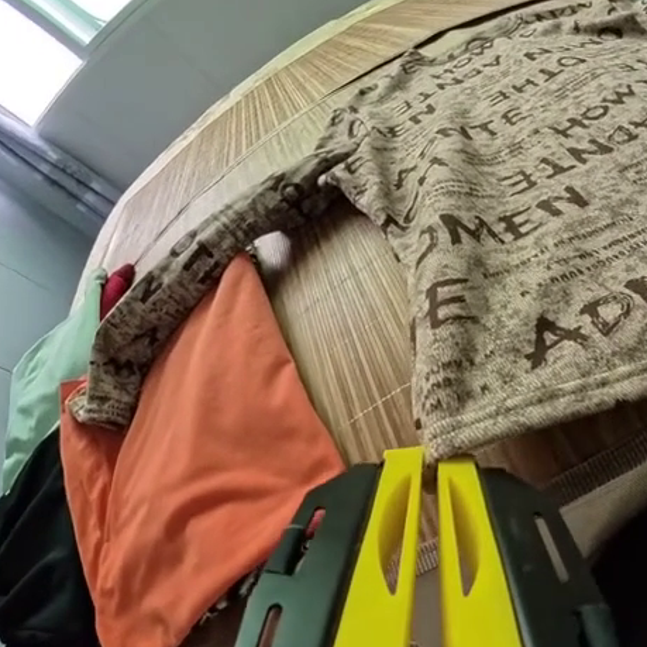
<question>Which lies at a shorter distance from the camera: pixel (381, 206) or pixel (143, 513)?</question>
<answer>Pixel (143, 513), I think.</answer>
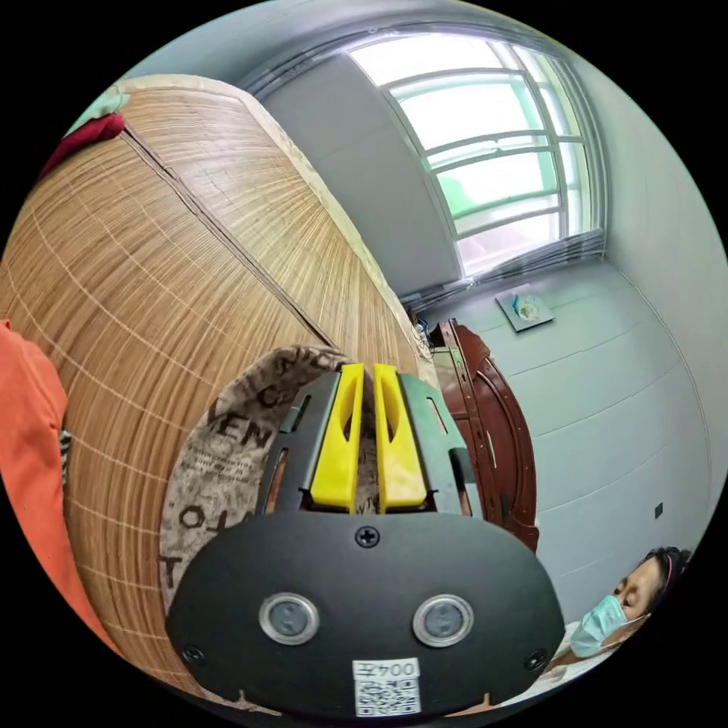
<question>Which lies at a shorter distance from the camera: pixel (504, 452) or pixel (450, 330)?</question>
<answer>Pixel (504, 452), I think.</answer>
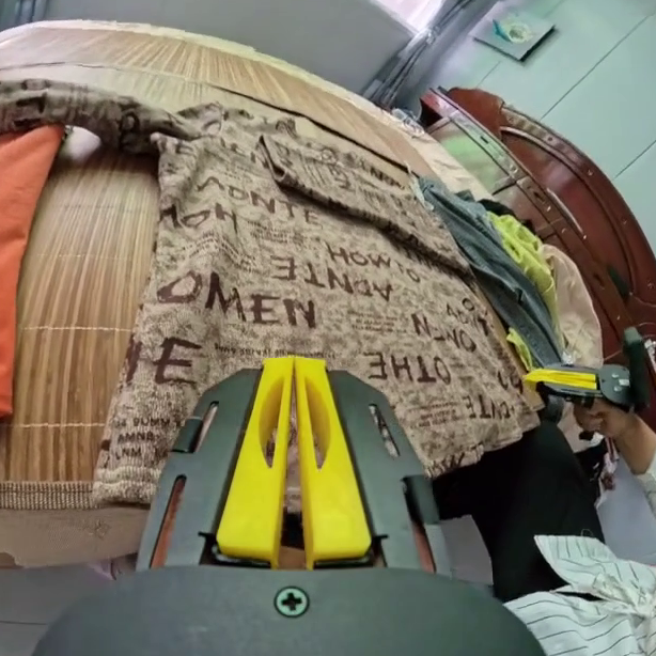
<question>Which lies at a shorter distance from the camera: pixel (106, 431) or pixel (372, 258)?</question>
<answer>Pixel (106, 431), I think.</answer>
